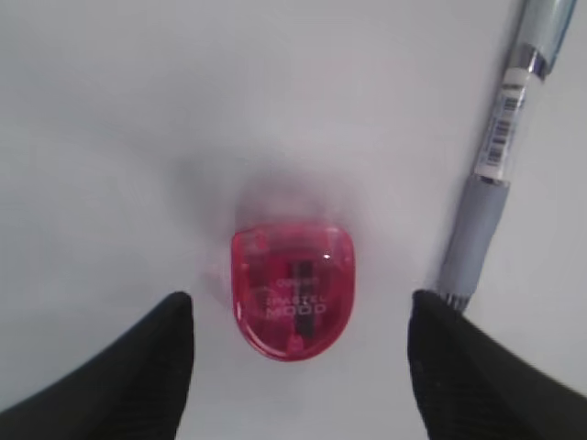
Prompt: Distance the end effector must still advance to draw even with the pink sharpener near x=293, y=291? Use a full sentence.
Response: In the gripper's forward direction, the gap from the tips to the pink sharpener near x=293, y=291 measures 0.012 m.

